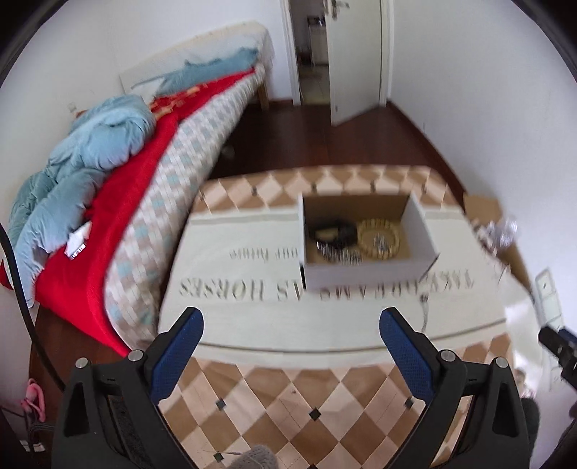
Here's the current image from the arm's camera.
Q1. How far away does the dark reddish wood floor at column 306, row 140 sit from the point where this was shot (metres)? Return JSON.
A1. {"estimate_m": 1.396}

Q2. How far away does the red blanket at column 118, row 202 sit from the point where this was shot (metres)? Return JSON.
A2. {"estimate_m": 0.414}

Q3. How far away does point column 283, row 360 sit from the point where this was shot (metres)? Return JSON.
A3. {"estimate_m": 0.253}

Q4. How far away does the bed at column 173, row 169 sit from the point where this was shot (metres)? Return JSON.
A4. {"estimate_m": 0.523}

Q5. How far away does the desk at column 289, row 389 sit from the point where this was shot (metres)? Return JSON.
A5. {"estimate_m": 0.230}

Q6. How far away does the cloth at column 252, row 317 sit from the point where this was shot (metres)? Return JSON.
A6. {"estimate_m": 0.292}

